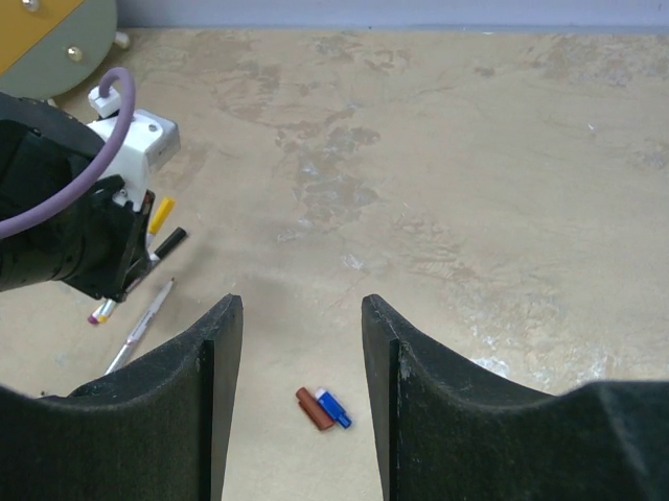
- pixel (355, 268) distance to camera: 451 mm.
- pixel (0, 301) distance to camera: 510 mm.
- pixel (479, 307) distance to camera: 413 mm.
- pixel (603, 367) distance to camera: 373 mm.
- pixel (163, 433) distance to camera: 65 mm.
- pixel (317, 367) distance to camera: 411 mm.
